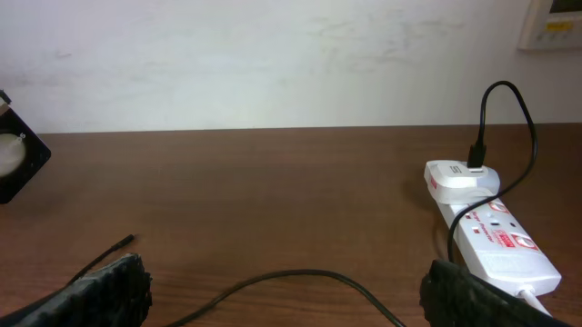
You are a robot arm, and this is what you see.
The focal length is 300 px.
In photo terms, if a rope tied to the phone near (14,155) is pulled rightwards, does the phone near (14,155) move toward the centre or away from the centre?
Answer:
Toward the centre
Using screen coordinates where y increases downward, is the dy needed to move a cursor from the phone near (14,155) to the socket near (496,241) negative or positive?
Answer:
Positive
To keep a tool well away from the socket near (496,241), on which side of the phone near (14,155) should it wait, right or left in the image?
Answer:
Left
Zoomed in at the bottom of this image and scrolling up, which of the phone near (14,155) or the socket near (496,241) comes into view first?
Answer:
The socket
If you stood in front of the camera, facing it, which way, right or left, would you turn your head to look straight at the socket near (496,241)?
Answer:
Left
